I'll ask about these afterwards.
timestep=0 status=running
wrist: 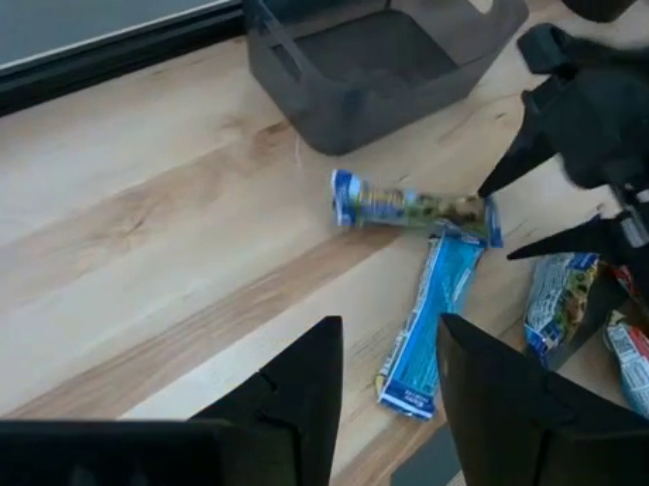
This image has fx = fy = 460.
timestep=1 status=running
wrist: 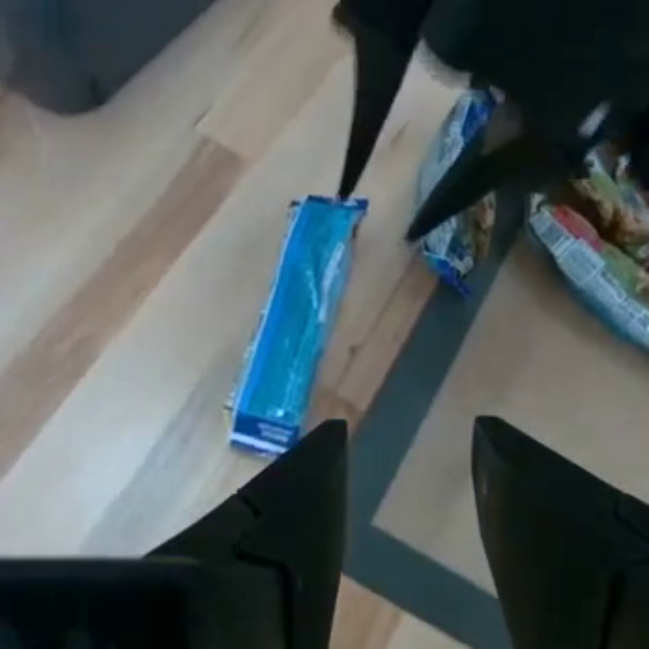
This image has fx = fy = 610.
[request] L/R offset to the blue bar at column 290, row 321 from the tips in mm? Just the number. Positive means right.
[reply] -42
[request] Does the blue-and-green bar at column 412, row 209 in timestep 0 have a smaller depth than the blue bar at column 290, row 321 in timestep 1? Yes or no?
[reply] No
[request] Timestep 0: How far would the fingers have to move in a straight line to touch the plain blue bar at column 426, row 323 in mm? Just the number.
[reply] 185
